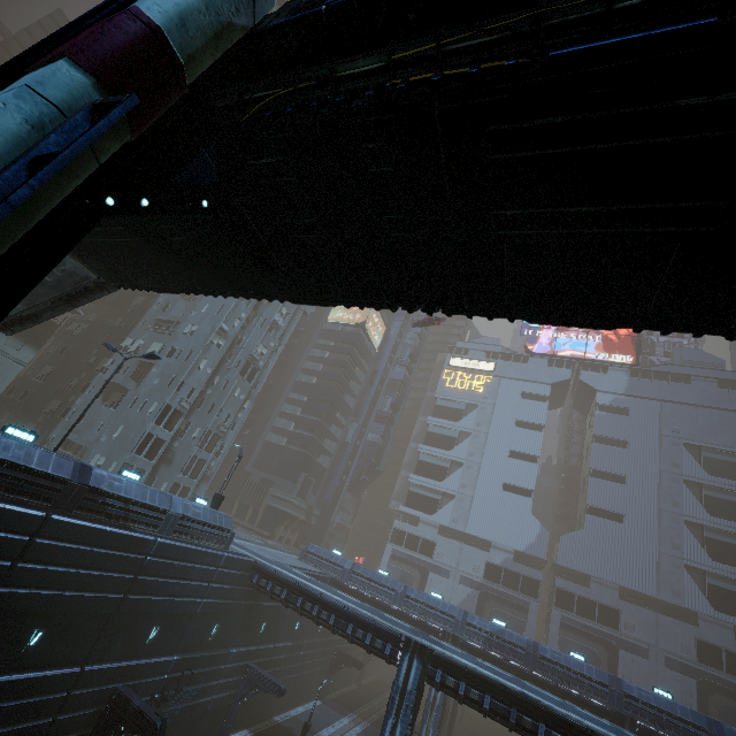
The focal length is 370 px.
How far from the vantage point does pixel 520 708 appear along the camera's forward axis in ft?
63.4

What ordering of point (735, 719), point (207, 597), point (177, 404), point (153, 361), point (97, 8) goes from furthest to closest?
point (735, 719) → point (153, 361) → point (177, 404) → point (207, 597) → point (97, 8)

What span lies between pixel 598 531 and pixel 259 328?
57.0 m

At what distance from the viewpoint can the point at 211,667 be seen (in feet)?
83.1

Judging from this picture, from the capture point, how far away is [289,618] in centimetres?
3350

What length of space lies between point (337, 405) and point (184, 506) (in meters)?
43.3

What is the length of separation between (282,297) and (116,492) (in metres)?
15.5

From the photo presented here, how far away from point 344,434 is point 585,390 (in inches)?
1817

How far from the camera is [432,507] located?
213 ft

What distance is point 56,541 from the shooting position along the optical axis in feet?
52.2

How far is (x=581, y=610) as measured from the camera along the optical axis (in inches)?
2016

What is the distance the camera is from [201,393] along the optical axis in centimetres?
4003

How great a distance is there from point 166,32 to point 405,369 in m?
73.5

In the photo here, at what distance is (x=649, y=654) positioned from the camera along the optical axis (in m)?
46.7

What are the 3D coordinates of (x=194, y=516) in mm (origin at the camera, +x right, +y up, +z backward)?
(-10744, -9245, -22844)

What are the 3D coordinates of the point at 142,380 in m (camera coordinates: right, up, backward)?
(-24.62, -1.32, -40.09)

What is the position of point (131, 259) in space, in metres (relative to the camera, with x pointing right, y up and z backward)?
(-7.20, 3.31, -11.22)

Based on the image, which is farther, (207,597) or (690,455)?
(690,455)

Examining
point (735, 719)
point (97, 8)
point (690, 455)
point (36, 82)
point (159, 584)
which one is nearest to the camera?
point (36, 82)

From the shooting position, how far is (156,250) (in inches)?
401

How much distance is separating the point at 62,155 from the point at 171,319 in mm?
43429

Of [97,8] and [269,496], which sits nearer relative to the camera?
[97,8]

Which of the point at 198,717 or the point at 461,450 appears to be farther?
the point at 461,450
